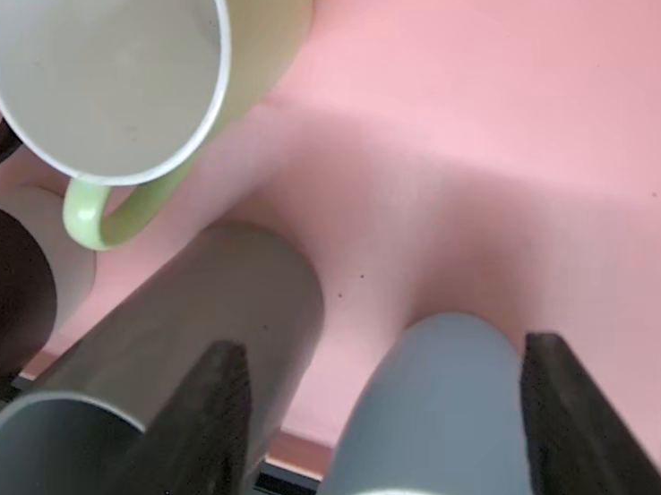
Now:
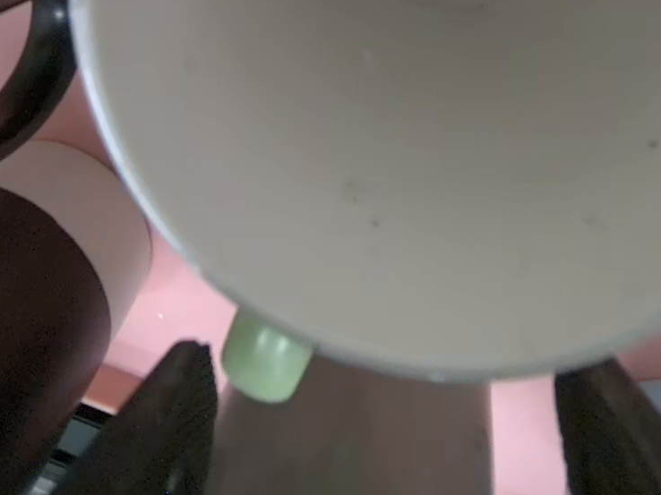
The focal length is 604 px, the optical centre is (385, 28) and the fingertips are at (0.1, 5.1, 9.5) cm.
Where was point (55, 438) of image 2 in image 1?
[12, 373]
